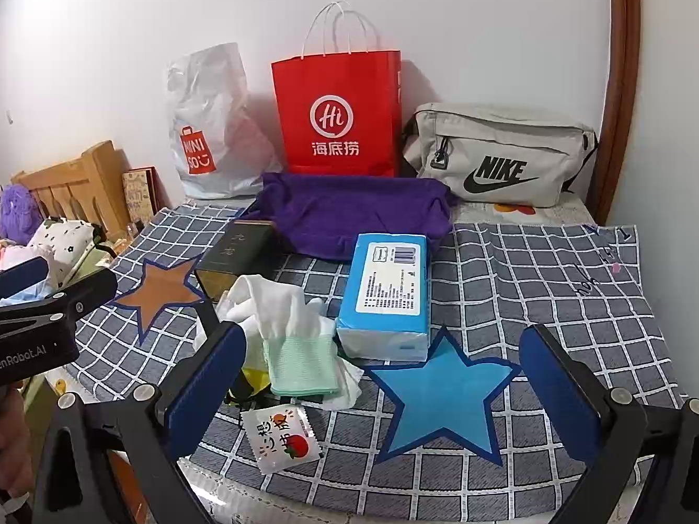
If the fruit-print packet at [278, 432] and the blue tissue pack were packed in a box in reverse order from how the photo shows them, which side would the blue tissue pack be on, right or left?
Left.
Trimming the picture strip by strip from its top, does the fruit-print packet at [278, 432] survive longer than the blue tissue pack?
Yes.
